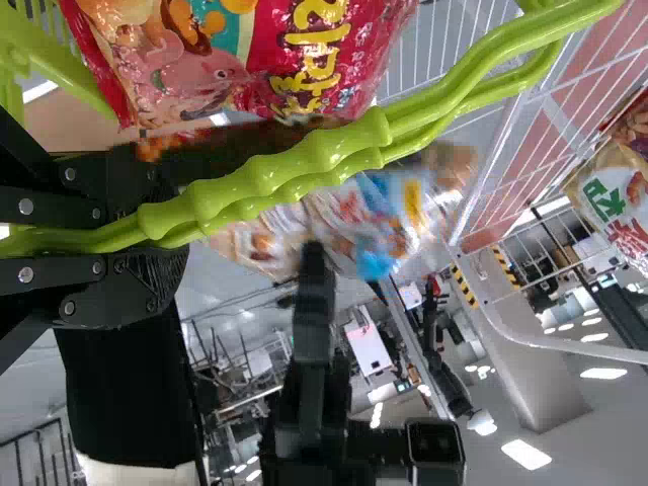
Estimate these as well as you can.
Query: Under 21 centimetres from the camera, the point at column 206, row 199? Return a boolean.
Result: true
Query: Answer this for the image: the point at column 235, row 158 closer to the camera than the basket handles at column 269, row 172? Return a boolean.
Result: false
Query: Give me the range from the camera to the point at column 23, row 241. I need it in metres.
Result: 0.116 metres
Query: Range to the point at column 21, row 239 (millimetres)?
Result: 116 millimetres
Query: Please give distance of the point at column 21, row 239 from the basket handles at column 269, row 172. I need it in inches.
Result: 3.0 inches
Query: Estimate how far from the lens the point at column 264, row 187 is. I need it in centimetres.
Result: 12.5 centimetres
